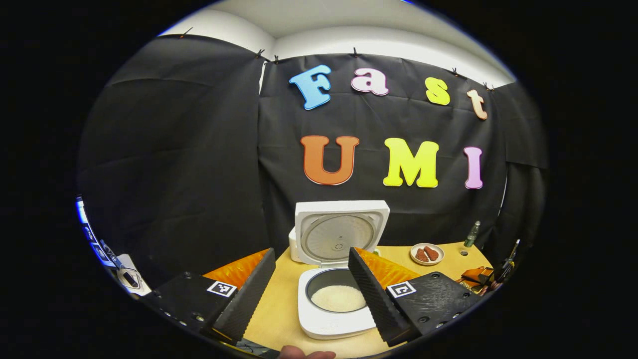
spatial distance the small plate seen at (x=426, y=254) to the point at (x=340, y=116): 922 mm
camera range to the small plate seen at (x=426, y=254): 566 mm
the point at (x=238, y=141) distance from lens: 711 mm
